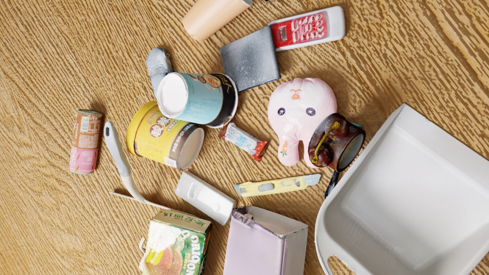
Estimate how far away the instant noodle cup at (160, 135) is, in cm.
69.5
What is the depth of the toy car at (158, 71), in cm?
73.7
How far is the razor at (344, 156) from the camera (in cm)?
59.8
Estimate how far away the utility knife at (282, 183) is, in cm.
65.7
